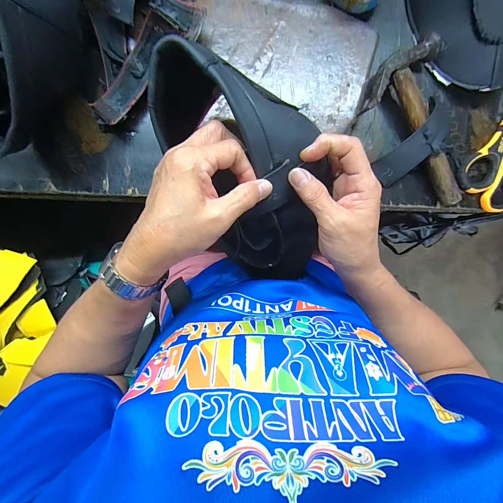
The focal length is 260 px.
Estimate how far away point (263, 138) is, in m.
0.228
